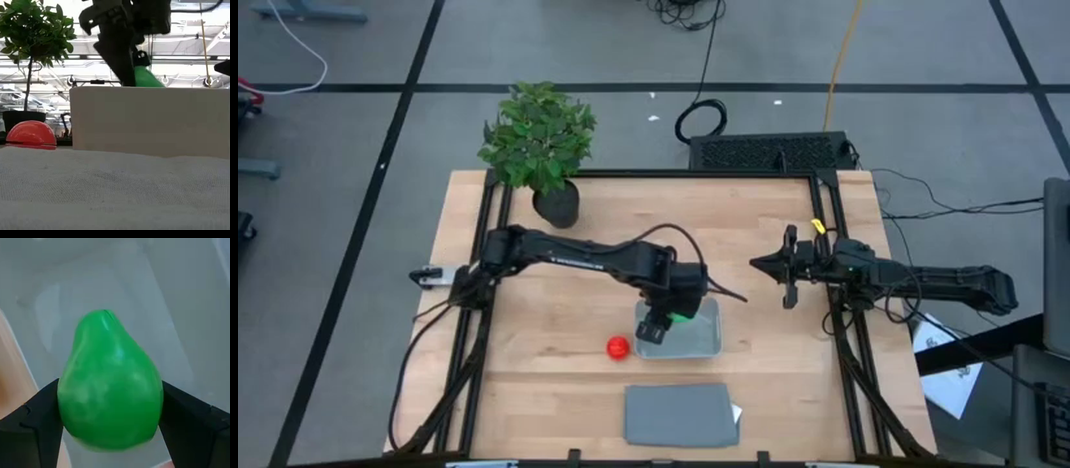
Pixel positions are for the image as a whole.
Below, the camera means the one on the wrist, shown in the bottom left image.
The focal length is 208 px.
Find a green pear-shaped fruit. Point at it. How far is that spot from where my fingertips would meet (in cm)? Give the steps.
Where the fingertips would meet: pixel (114, 391), depth: about 11.0 cm
Green pear-shaped fruit: pixel (108, 388), depth: about 7.3 cm
Forward = object depth - fingertip depth = 7.3 - 11.0 = -3.7 cm
Right of the fingertips: about -0.5 cm
Down from the fingertips: about -0.7 cm
Straight-line distance = sqrt(forward^2 + right^2 + down^2) = sqrt((-3.7)^2 + (-0.5)^2 + (-0.7)^2) = 3.8 cm
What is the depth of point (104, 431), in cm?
7.3
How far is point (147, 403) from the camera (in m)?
0.075
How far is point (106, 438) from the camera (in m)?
0.073
